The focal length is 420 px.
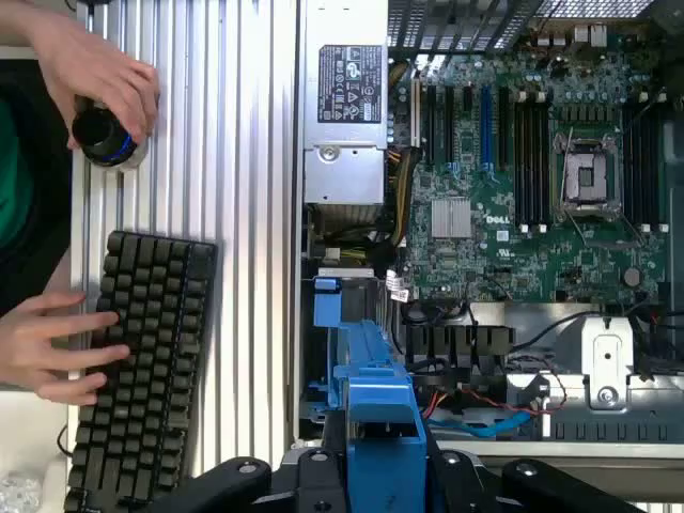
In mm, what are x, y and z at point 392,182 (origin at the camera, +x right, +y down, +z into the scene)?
(54, -83, 443)

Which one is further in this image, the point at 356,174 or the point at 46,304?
the point at 46,304

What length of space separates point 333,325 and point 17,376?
34.2cm

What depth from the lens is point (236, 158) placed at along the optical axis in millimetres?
499

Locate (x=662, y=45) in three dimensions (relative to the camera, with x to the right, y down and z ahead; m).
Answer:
(0.361, -0.244, 0.469)

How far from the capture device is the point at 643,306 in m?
0.456

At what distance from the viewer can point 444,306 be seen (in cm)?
46.3

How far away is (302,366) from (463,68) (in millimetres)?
373

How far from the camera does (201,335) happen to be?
471mm

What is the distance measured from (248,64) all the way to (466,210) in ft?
1.013

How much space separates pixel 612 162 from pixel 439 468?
496 mm

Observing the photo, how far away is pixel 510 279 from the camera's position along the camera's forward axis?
1.531 feet

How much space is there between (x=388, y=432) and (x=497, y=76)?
480mm

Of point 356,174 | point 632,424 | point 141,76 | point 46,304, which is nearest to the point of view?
point 356,174

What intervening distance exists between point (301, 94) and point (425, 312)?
0.881 feet

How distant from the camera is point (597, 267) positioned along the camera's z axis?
0.466 meters

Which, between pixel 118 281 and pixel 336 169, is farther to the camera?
pixel 118 281

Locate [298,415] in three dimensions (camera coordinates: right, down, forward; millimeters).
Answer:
(-33, 120, 328)

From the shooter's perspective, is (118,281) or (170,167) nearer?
(118,281)

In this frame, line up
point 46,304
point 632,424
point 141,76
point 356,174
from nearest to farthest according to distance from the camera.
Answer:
point 356,174 → point 632,424 → point 46,304 → point 141,76

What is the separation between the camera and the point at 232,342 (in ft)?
1.619

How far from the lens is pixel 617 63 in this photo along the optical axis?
0.476 metres

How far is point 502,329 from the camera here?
0.392 metres
